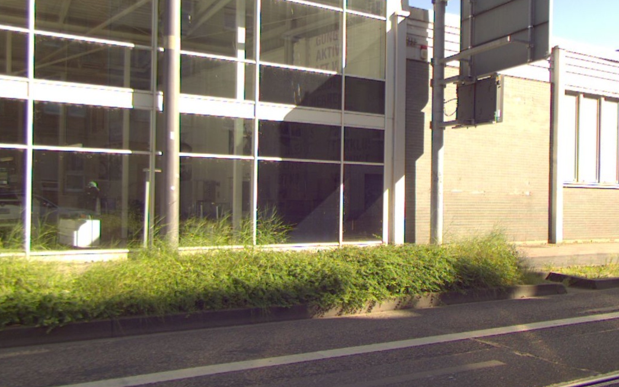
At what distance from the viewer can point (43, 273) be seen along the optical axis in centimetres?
655

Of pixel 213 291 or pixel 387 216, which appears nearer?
pixel 213 291

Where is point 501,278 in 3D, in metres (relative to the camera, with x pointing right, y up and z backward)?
(3.05, -1.30, -9.14)

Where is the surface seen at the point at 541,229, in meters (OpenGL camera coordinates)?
(6.91, -1.02, -17.00)

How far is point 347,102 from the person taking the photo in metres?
15.6

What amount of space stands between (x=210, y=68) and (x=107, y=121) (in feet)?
32.9

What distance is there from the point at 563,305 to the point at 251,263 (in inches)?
169

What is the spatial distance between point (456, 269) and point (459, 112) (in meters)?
6.52

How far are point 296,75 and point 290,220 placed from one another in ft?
14.6

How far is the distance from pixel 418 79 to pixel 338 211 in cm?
402

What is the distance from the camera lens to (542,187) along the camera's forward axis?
1703 cm

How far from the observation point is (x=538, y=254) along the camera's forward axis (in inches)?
502

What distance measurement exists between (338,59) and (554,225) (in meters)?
8.42

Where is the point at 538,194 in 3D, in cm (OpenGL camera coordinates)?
(679, -4, -1694)

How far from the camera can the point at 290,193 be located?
17.5 metres

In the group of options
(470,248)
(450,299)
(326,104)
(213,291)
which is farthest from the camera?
(326,104)

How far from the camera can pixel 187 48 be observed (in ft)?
39.3

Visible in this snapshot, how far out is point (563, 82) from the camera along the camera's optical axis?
56.9 feet

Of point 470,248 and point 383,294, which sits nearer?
point 383,294

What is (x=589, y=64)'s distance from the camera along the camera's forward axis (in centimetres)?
1795

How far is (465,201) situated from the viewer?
15.6 metres

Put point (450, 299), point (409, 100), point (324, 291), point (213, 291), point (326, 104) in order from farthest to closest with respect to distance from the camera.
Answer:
point (409, 100) > point (326, 104) > point (450, 299) > point (324, 291) > point (213, 291)
